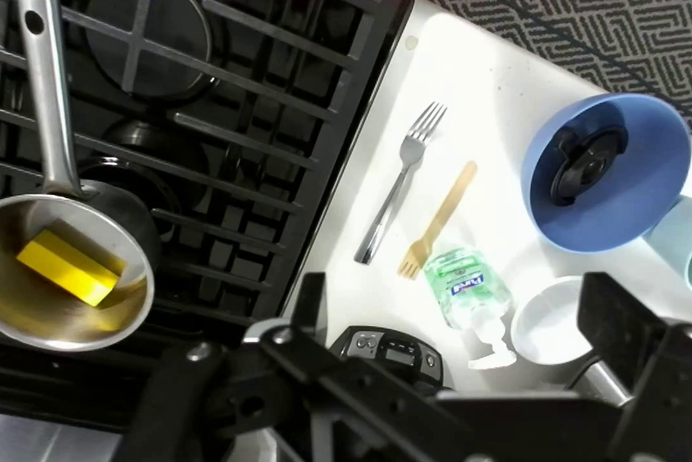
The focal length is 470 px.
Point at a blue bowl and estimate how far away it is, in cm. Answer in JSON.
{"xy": [640, 173], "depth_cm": 53.2}
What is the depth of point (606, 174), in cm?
55.2
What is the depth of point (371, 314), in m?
0.60
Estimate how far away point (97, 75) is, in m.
0.45
